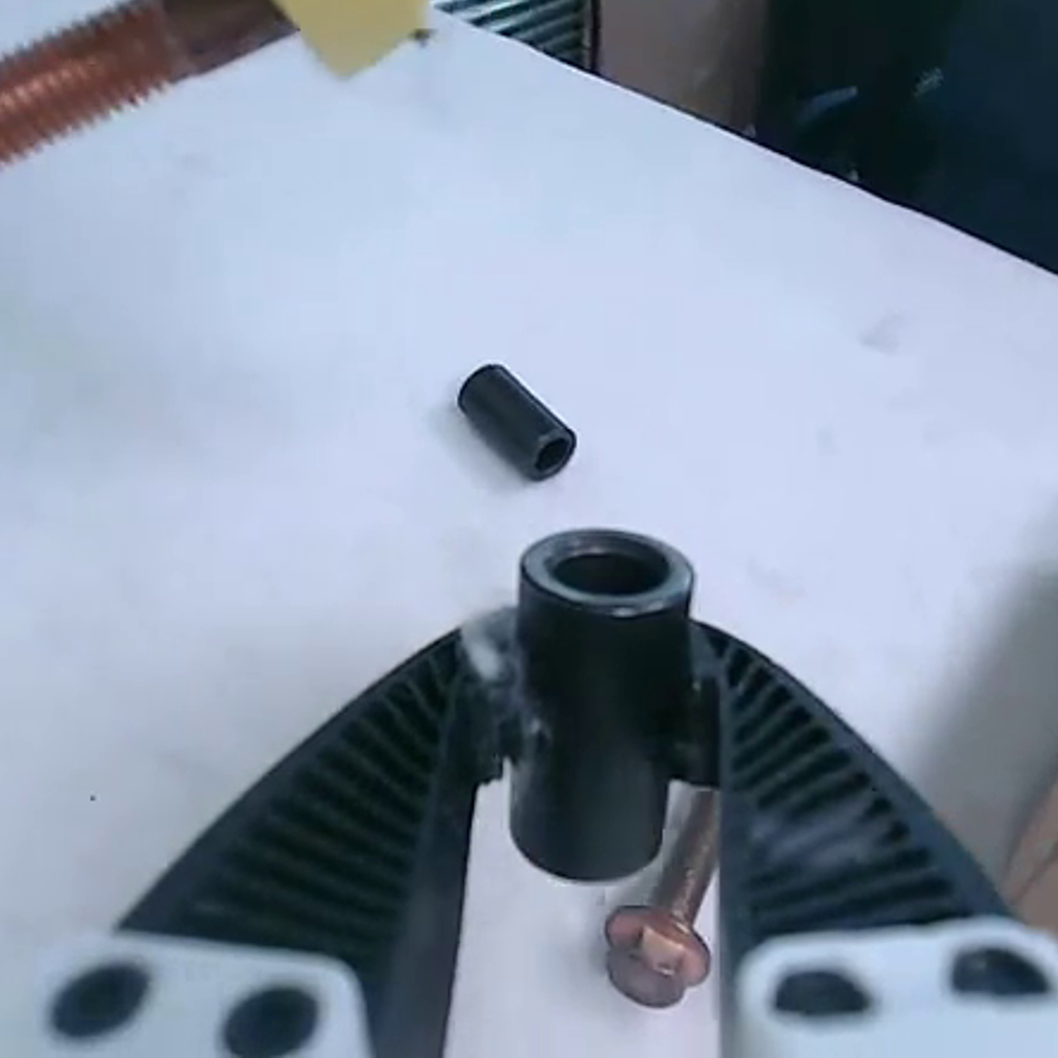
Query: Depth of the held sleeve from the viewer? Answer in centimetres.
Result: Around 11.6 centimeters
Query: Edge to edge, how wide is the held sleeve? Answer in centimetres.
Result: Around 1.9 centimeters
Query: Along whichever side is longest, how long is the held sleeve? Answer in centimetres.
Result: Around 4.1 centimeters
